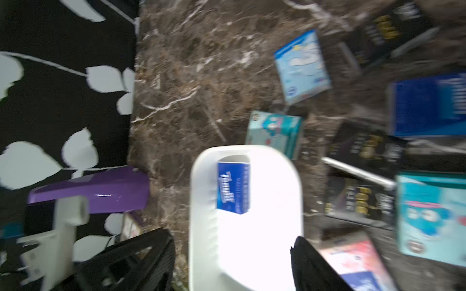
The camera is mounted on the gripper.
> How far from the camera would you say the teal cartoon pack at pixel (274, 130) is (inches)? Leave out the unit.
9.0
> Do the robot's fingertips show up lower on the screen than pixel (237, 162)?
yes
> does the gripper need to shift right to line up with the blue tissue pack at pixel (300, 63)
yes
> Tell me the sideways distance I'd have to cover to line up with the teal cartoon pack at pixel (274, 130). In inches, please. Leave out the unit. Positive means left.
-2.3
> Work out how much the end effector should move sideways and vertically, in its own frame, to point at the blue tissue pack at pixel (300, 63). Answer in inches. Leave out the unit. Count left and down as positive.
[-3.5, -3.4]
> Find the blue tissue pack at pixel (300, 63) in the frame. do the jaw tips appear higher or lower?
lower
